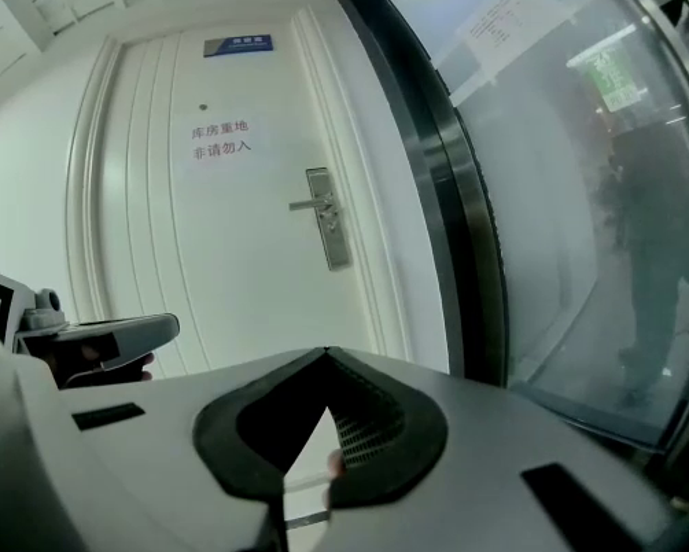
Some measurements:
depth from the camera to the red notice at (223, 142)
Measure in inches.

19.7

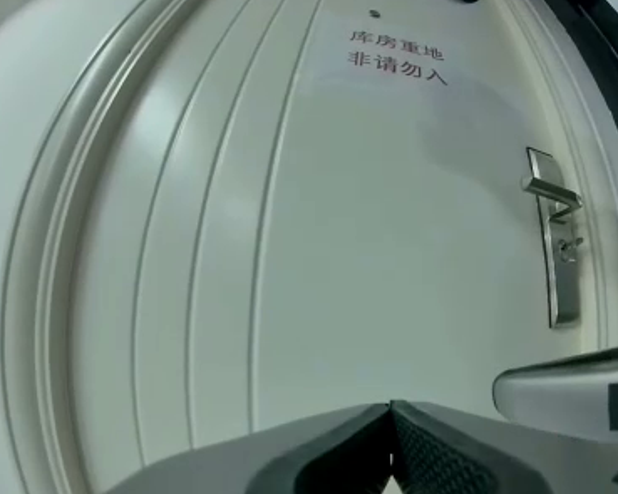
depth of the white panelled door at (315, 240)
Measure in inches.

12.4

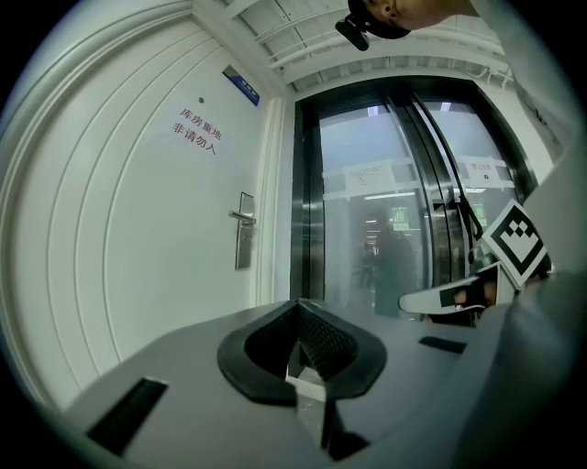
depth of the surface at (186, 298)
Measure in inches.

13.7

